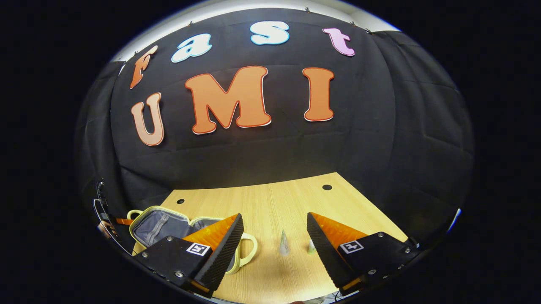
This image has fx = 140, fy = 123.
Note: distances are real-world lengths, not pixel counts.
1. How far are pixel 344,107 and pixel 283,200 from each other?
About 64.3 cm.
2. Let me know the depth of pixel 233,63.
Close to 45.6 cm.
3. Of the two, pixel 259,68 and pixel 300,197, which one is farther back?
Pixel 300,197 is the farther one.
